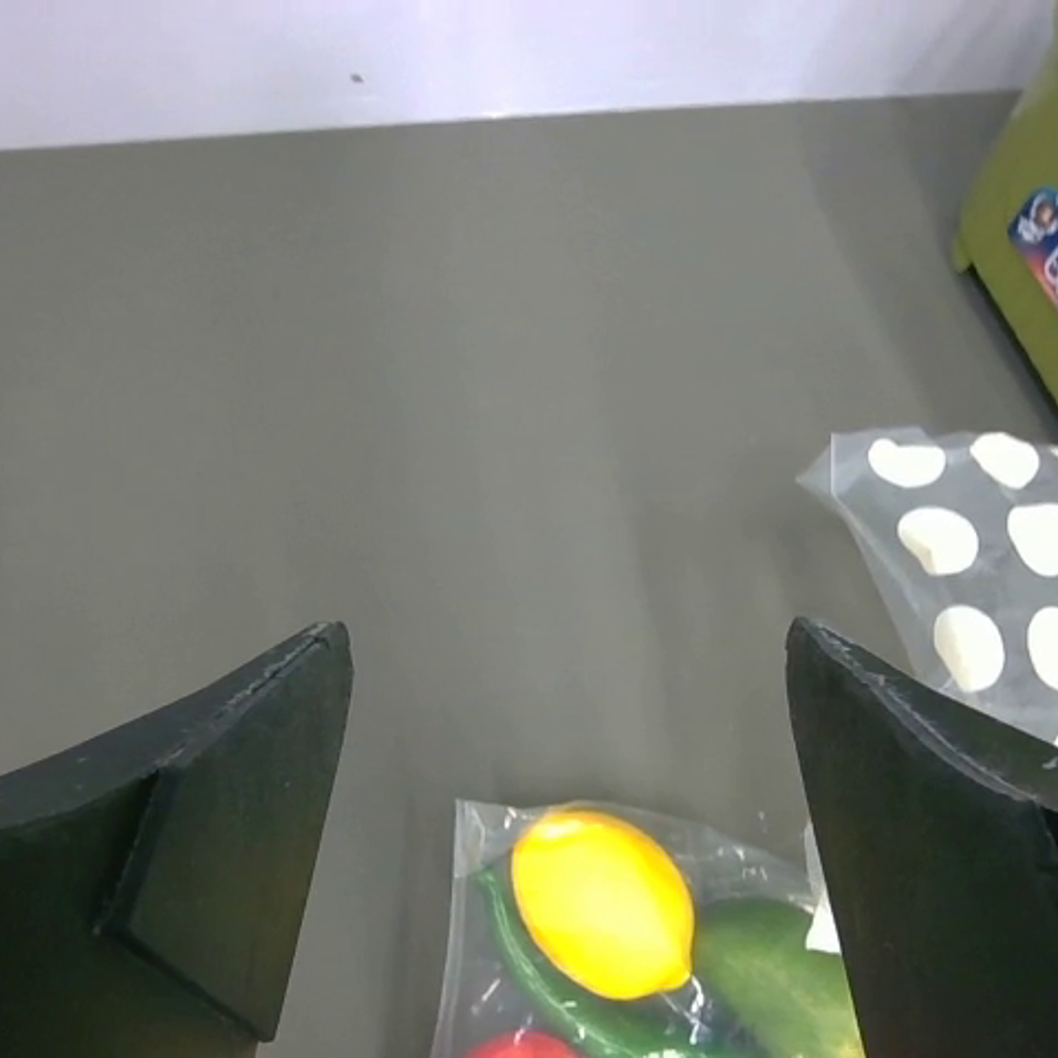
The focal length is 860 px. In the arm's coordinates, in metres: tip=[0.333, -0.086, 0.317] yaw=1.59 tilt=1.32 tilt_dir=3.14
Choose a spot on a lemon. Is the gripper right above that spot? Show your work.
Lemon: pixel (600, 891)
Where the gripper would land: (521, 825)
Offset right in the image ~ 0.032 m
Offset up in the image ~ -0.028 m
Image right, in the arm's axes = (cos(yaw), sin(yaw)) = (cos(1.59), sin(1.59)) = (-0.019, 1.000)
Image up, in the arm's axes = (-sin(yaw), cos(yaw)) = (-1.000, -0.019)
Move = offset right * image right + offset up * image up = 0.032 * (-0.019, 1.000) + (-0.028) * (-1.000, -0.019) = (0.027, 0.033) m
New position = tip + move = (0.333, -0.086) + (0.027, 0.033) = (0.360, -0.053) m
Length of the move = sqrt(0.027**2 + 0.033**2) = 0.043 m
Lined up (within 0.02 m)? 0.043 >= 0.02, so no
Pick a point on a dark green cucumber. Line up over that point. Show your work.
Dark green cucumber: pixel (785, 990)
Where the gripper would land: (521, 825)
Offset right in the image ~ 0.109 m
Offset up in the image ~ -0.064 m
Image right, in the arm's axes = (cos(yaw), sin(yaw)) = (cos(1.59), sin(1.59)) = (-0.019, 1.000)
Image up, in the arm's axes = (-sin(yaw), cos(yaw)) = (-1.000, -0.019)
Move = offset right * image right + offset up * image up = 0.109 * (-0.019, 1.000) + (-0.064) * (-1.000, -0.019) = (0.062, 0.110) m
New position = tip + move = (0.333, -0.086) + (0.062, 0.110) = (0.395, 0.024) m
Length of the move = sqrt(0.062**2 + 0.110**2) = 0.126 m
Already lined up (within 0.02 m)? 0.126 >= 0.02, so no
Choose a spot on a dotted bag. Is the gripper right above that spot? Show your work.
Dotted bag: pixel (1045, 589)
Where the gripper would land: (521, 825)
Offset right in the image ~ 0.183 m
Offset up in the image ~ 0.068 m
Image right, in the arm's axes = (cos(yaw), sin(yaw)) = (cos(1.59), sin(1.59)) = (-0.019, 1.000)
Image up, in the arm's axes = (-sin(yaw), cos(yaw)) = (-1.000, -0.019)
Move = offset right * image right + offset up * image up = 0.183 * (-0.019, 1.000) + 0.068 * (-1.000, -0.019) = (-0.071, 0.182) m
New position = tip + move = (0.333, -0.086) + (-0.071, 0.182) = (0.262, 0.096) m
Length of the move = sqrt((-0.071)**2 + 0.182**2) = 0.195 m
Lined up (within 0.02 m)? 0.195 >= 0.02, so no
